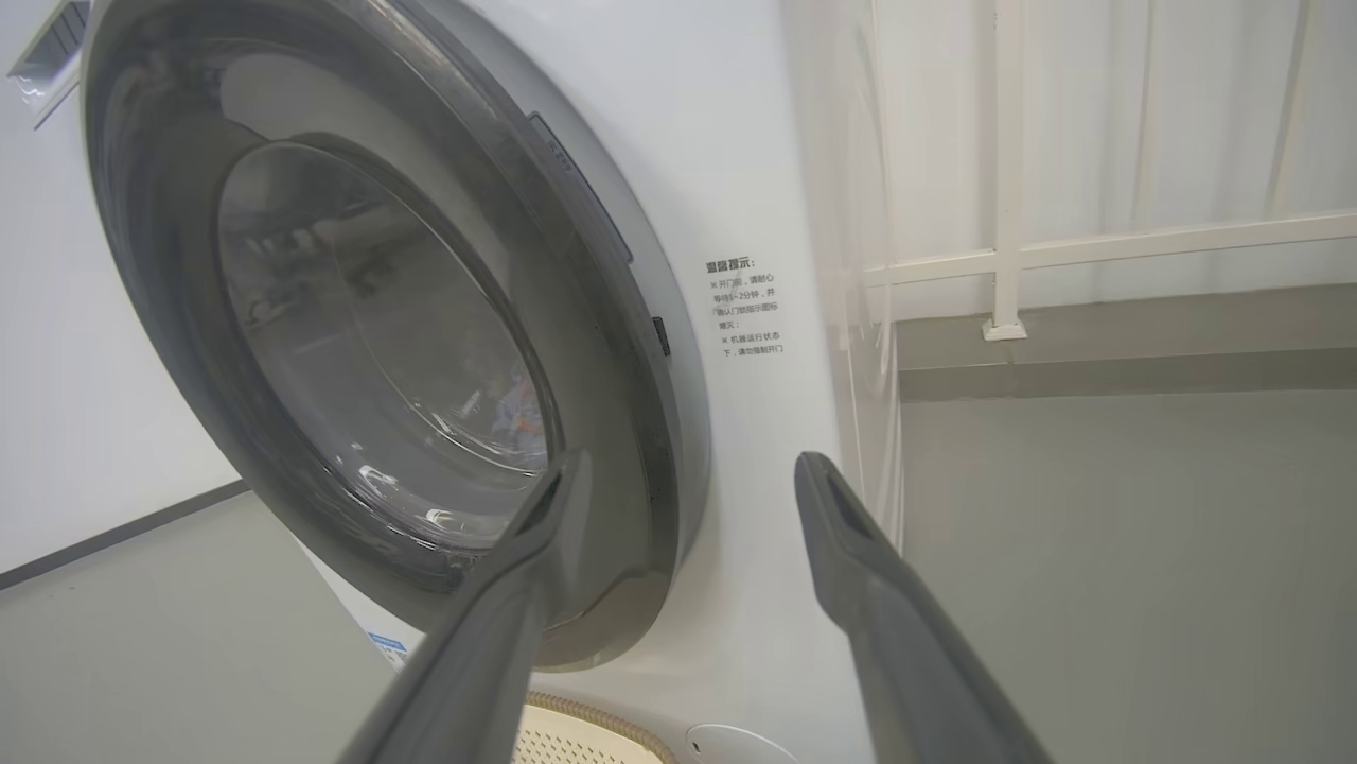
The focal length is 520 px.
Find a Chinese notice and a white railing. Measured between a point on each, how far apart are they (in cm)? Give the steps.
Chinese notice: pixel (746, 311), depth ≈ 23.9 cm
White railing: pixel (1138, 245), depth ≈ 89.8 cm
Gap across the image ≈ 83.8 cm
Depth gap = 89.8 - 23.9 = 65.9 cm
Total distance = √(gap across the image² + depth gap²) = √(83.8² + 65.9²) = 106.6 cm
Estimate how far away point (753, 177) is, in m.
0.21
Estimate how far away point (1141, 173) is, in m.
0.87
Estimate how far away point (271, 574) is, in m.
1.08
